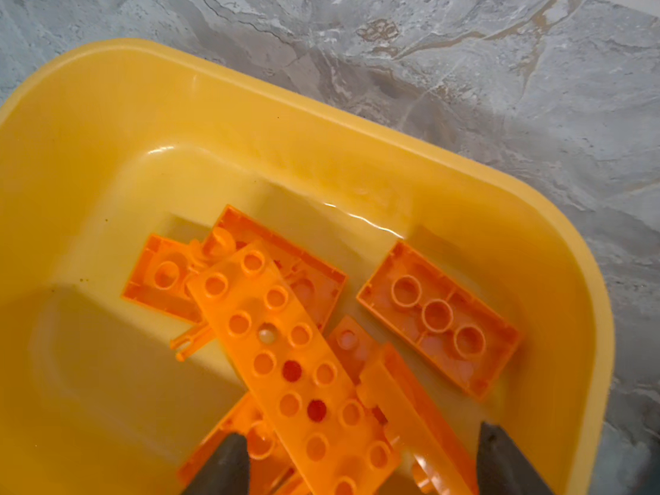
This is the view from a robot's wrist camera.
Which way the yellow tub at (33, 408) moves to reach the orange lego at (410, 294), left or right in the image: right.
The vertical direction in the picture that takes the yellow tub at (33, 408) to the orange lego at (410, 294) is up.
